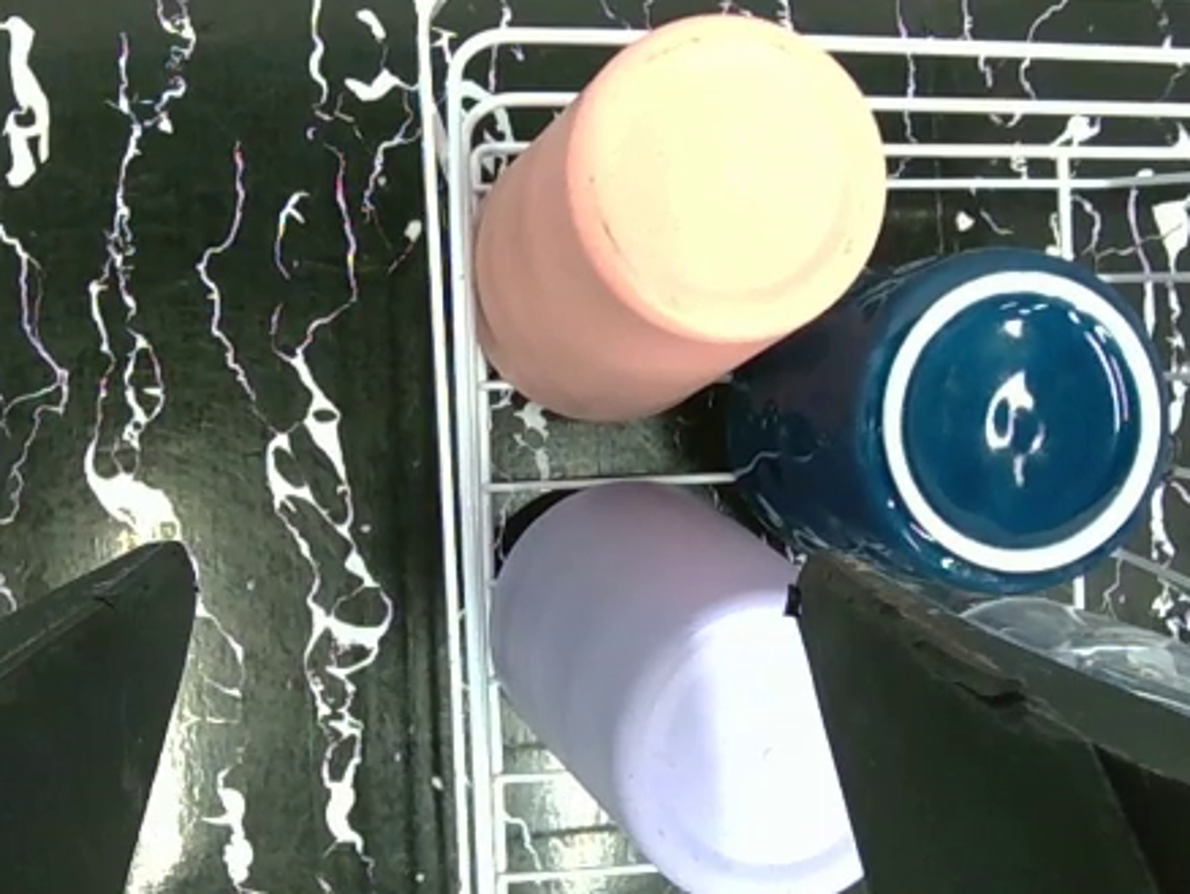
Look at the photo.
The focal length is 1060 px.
- After swapping the positions of the salmon-pink cup at x=691, y=213 and the blue cup at x=957, y=430 in an editor, which side of the salmon-pink cup at x=691, y=213 is the blue cup at x=957, y=430 on, left or right?
- Left
- If a crop box centered on the blue cup at x=957, y=430 were slid until it was centered on the salmon-pink cup at x=691, y=213, would it slide right or left?
- Left
- If this photo were rotated 90 degrees clockwise, would the rack at x=1164, y=129 end up nearer the top or bottom?
- Bottom
